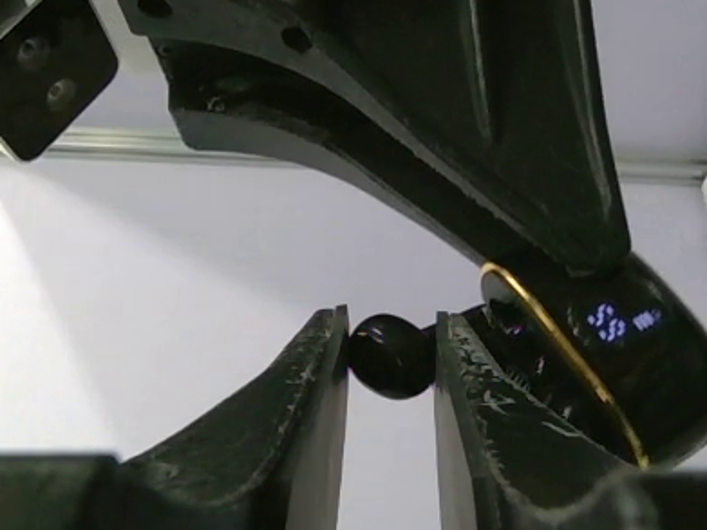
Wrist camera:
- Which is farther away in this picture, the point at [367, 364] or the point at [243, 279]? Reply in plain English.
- The point at [243, 279] is the farther one.
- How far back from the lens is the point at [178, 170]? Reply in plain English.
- About 0.988m.
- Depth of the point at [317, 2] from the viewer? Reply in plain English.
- That's 0.165m.
